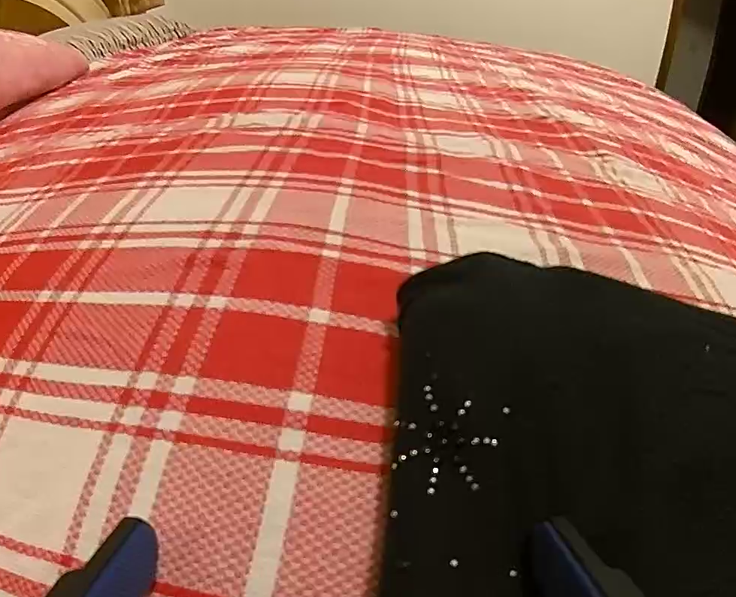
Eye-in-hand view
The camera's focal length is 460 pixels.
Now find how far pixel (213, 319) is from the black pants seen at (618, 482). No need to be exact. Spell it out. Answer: fifteen centimetres
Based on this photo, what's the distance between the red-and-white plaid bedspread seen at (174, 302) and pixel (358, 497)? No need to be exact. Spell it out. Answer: eleven centimetres
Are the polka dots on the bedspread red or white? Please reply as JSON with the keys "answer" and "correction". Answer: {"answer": null, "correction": "The bedspread has no polka dots; it has a plaid pattern."}
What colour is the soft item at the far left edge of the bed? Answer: Pink
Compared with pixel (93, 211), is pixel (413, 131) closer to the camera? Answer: no
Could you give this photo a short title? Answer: Sparkly black garment on a bed
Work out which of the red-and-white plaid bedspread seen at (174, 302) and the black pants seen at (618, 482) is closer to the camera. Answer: the black pants
